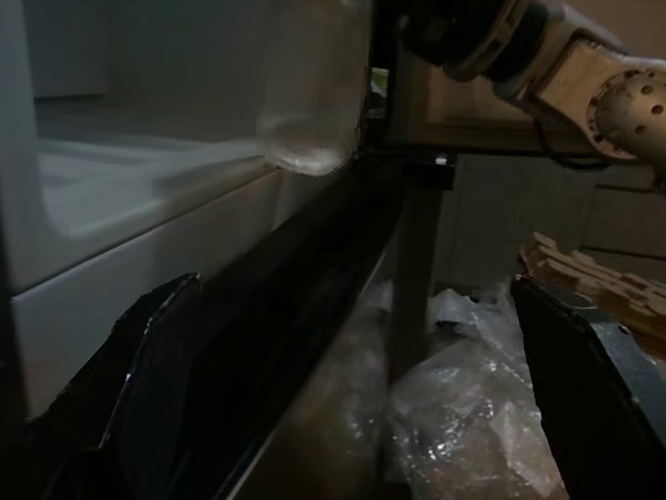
Find the distance between the spot at pixel x=216, y=172 and the camera. 26.3 cm
I'd like to know the distance between the spot at pixel x=443, y=166 and the spot at pixel x=48, y=421. 78.0 cm
So is the spot at pixel x=431, y=352 further from the camera than 210 cm, would you say? (yes/no) No
Distance, the spot at pixel x=536, y=260 to the spot at pixel x=216, y=172? 84.9 cm
The spot at pixel x=536, y=260 or the spot at pixel x=403, y=114, which one's closer? The spot at pixel x=403, y=114
For the log: distance between the spot at pixel x=116, y=70 and the spot at pixel x=431, y=352? 70.2 cm
How much distance separates the camera from the spot at pixel x=443, y=166? 80.3 cm
How far off is the spot at pixel x=48, y=421 from whoever took this picture? 6.7 cm
